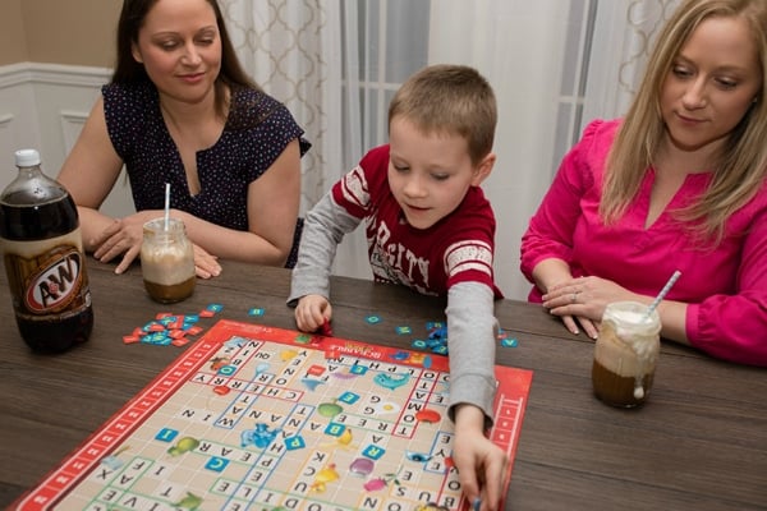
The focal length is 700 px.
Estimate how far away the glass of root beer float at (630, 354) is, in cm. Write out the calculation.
Endpoints: (635, 302), (616, 406)
Real size ≈ 14.7 cm
Size in pixels = √((635 − 616)² + (406 − 302)²) = 106 px
Distance from the camera = focal length × real size / size in pixels = 700 × 14.7 / 106 = 97.1 cm
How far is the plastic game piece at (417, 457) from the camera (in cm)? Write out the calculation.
Endpoints: (406, 455), (431, 458)
Real size ≈ 3.2 cm
Size in pixels = √((431 − 406)² + (458 − 455)²) = 25 px
Distance from the camera = focal length × real size / size in pixels = 700 × 3.2 / 25 = 89.6 cm
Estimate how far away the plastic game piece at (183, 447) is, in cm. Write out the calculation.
Endpoints: (167, 451), (199, 441)
Real size ≈ 4.2 cm
Size in pixels = √((199 − 167)² + (451 − 441)²) = 34 px
Distance from the camera = focal length × real size / size in pixels = 700 × 4.2 / 34 = 86.5 cm
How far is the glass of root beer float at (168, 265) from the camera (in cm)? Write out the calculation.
Endpoints: (161, 217), (172, 303)
Real size ≈ 15.4 cm
Size in pixels = √((172 − 161)² + (303 − 217)²) = 87 px
Distance from the camera = focal length × real size / size in pixels = 700 × 15.4 / 87 = 123.9 cm
